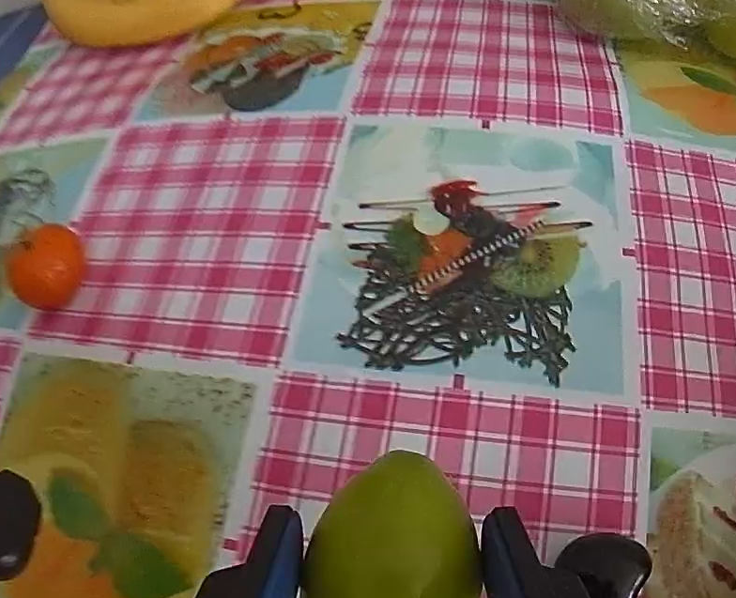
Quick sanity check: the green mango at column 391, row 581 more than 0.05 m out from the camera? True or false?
True

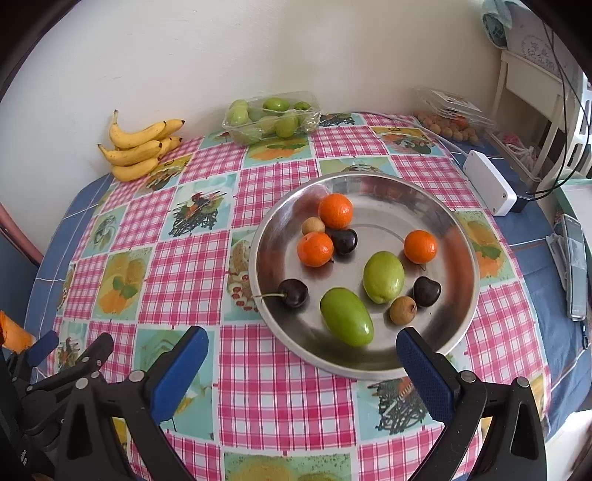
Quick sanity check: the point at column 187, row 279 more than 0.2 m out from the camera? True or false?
True

